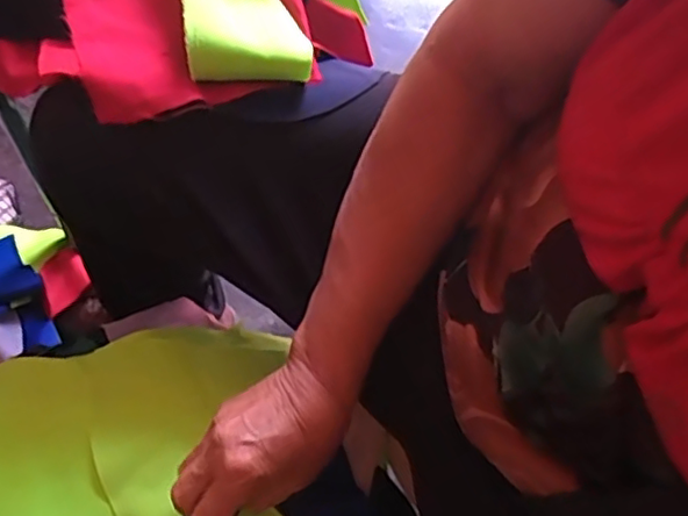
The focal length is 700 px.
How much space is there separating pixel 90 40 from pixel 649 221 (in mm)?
360

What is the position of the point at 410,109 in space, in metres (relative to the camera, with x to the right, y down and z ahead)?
(0.036, -0.081, 0.384)

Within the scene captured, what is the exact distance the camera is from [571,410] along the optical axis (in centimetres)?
32.0

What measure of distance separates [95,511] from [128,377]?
0.094m

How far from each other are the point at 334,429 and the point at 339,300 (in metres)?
0.079

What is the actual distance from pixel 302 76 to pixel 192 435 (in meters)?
0.258

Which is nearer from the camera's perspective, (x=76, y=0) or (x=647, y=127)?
(x=647, y=127)

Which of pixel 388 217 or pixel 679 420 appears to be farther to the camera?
pixel 388 217

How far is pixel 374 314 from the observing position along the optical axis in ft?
1.377

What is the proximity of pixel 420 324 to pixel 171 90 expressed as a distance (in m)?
0.253

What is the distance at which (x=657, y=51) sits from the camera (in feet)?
0.821

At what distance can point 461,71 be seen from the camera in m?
0.374

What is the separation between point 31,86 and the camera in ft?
1.574

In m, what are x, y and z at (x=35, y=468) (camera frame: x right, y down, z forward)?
(-0.214, 0.146, 0.482)

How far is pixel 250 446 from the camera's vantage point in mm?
406

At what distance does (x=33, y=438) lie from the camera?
0.493m

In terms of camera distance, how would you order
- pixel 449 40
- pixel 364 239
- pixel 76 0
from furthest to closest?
pixel 76 0
pixel 364 239
pixel 449 40

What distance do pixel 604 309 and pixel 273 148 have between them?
23.4cm

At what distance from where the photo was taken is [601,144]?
0.918ft

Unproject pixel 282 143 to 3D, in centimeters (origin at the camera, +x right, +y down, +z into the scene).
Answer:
(-4.0, -7.4, 45.3)

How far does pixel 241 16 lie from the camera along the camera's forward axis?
44.2 centimetres

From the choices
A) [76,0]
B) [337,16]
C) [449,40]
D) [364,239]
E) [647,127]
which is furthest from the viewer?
[337,16]
